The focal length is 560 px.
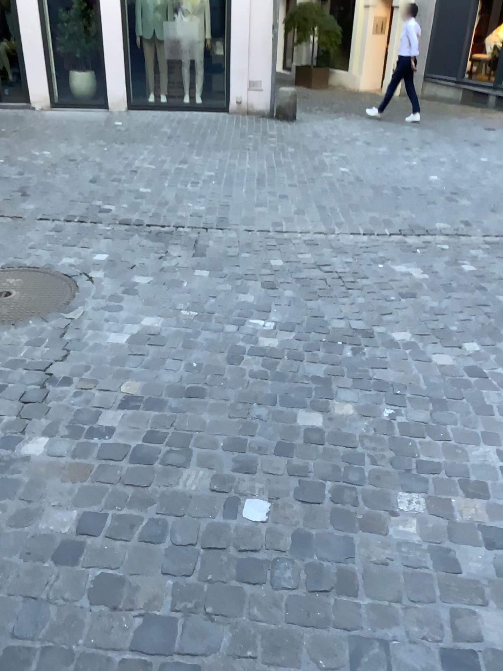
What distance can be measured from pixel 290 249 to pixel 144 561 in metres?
2.67

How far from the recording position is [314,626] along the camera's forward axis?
4.56ft

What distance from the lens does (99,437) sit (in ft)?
6.61

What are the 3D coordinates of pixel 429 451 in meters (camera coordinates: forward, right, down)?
(2.01, 0.64, 0.44)

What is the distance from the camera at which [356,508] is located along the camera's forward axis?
174 centimetres

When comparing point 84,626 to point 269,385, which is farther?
point 269,385

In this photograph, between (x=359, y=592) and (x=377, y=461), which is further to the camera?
(x=377, y=461)

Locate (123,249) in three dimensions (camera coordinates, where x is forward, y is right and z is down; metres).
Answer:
(3.76, -0.85, -0.53)

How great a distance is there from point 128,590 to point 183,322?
1548mm

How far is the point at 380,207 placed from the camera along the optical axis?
15.7 feet

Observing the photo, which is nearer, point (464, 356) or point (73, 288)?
point (464, 356)

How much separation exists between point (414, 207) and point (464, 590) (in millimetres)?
3825

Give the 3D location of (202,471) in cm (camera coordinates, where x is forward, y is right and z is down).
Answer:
(188, -16, 48)

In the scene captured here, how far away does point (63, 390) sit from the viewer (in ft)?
7.43

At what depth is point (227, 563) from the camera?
61.0 inches

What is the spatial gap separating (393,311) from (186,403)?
1.37 meters

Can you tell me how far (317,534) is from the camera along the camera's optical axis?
64.8 inches

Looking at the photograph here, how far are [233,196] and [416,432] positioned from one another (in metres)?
3.37

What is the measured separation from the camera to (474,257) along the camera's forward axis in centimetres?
385

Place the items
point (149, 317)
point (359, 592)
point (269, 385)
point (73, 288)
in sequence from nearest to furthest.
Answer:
point (359, 592)
point (269, 385)
point (149, 317)
point (73, 288)

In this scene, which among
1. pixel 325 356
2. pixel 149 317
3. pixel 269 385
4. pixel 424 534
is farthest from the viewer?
pixel 149 317

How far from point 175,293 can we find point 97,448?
1345mm

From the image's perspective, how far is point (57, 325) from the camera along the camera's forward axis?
2773mm
